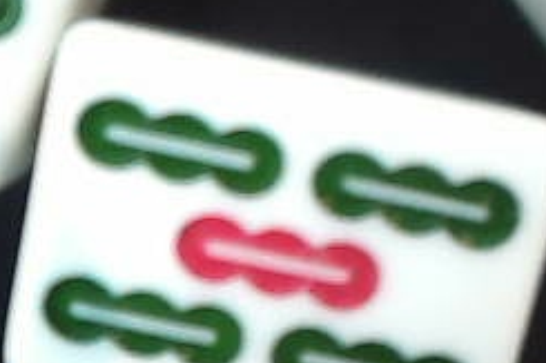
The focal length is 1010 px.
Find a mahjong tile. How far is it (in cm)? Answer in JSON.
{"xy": [286, 252], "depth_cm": 8.4}
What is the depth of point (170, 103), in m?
0.08
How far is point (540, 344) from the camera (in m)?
0.11
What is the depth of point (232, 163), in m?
0.08
